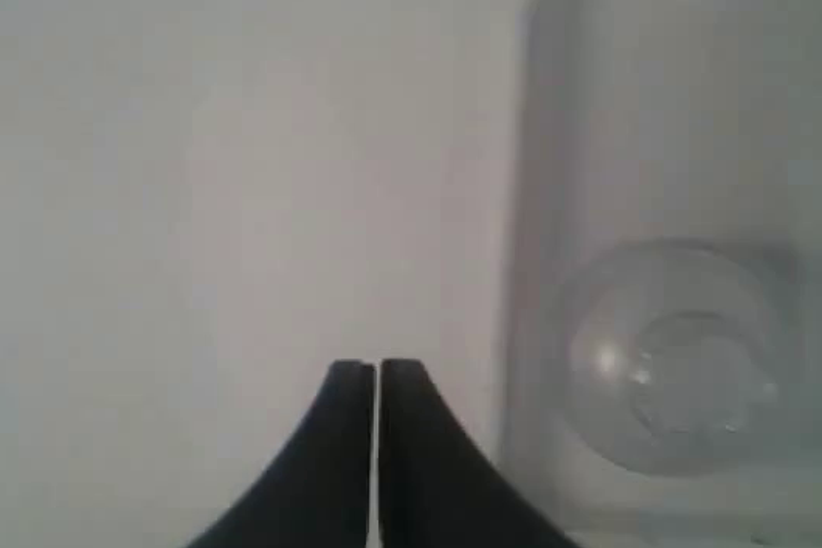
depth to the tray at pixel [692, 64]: 31.4 cm
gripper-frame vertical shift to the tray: up: 1.4 cm
